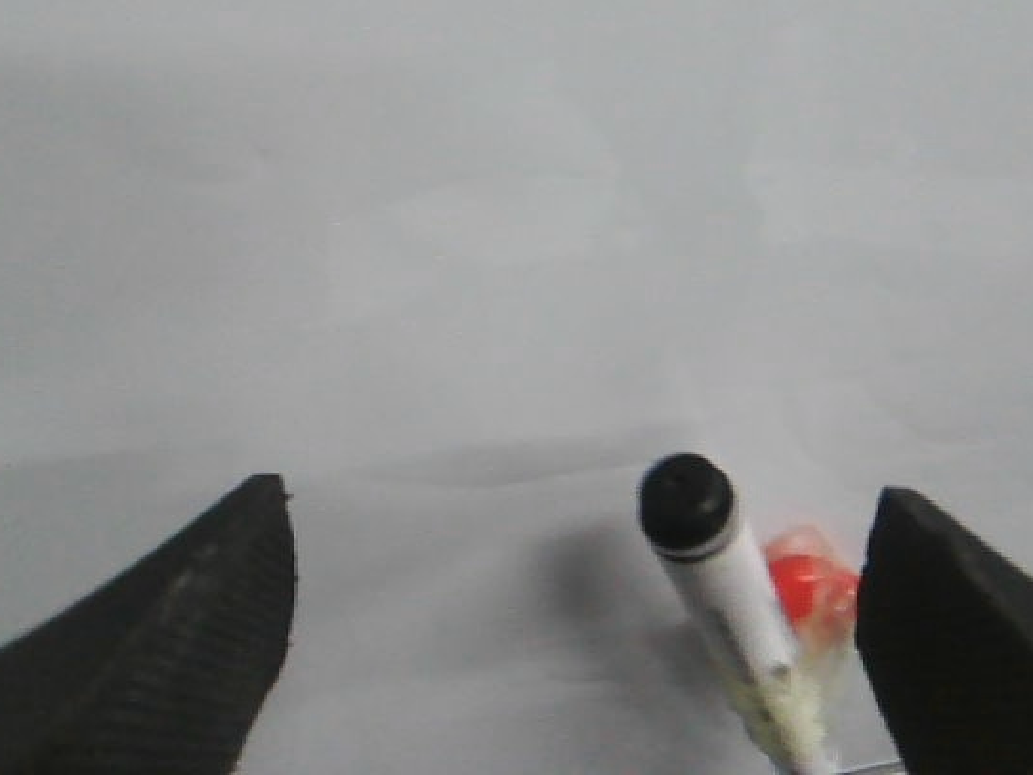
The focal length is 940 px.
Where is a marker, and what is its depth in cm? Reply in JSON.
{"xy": [692, 522], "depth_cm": 14.1}
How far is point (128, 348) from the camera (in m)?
0.143
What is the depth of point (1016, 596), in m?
0.088
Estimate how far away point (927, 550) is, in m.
0.097
